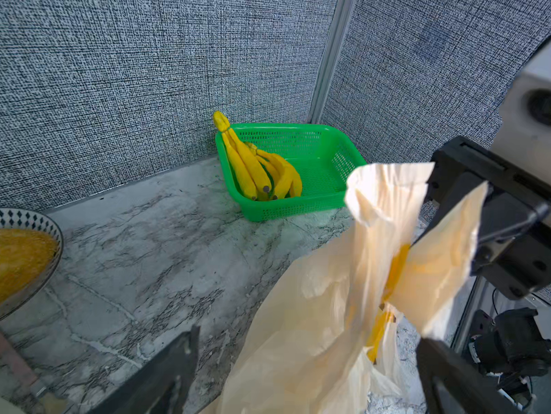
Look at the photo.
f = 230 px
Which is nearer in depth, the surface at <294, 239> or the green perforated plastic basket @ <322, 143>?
Closer: the surface at <294, 239>

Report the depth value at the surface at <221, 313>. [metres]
That's 0.409 metres.

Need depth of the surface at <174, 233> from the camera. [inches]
19.2 inches.

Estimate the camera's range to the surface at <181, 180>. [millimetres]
I'd say 578 millimetres.

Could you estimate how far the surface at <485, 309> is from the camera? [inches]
The depth is 18.9 inches.

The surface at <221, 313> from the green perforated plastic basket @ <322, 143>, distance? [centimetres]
roughly 51.6 centimetres

